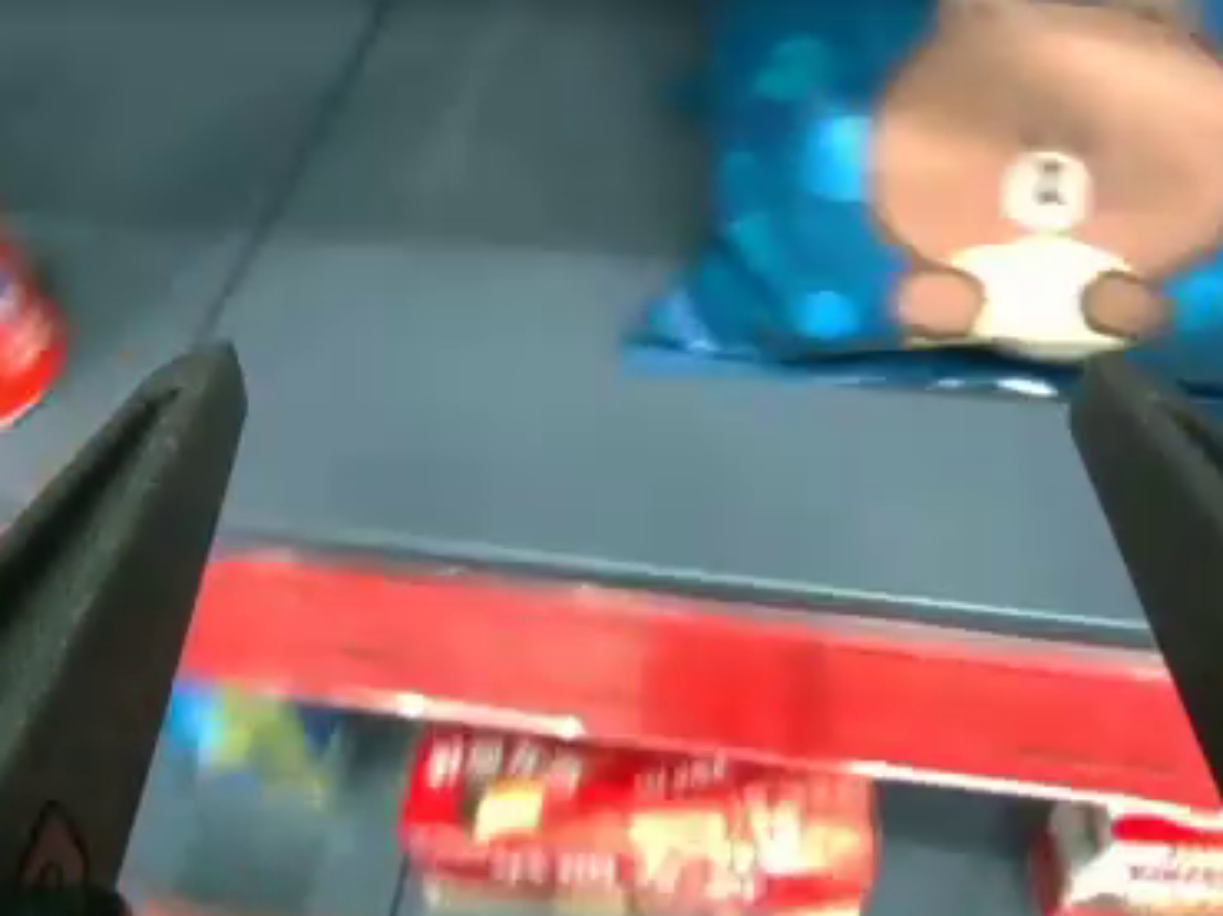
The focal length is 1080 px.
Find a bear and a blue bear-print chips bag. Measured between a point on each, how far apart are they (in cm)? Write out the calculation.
Bear: at (1069, 120), depth ≈ 24.7 cm
Blue bear-print chips bag: at (1052, 18), depth ≈ 24.0 cm
Gap across the image ≈ 2.2 cm
Depth gap = 24.7 - 24.0 = 0.7 cm
Distance = √(gap across the image² + depth gap²) = √(2.2² + 0.7²) = 2.3 cm
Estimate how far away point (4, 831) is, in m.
0.070
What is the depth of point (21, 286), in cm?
31.8
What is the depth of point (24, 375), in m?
0.321
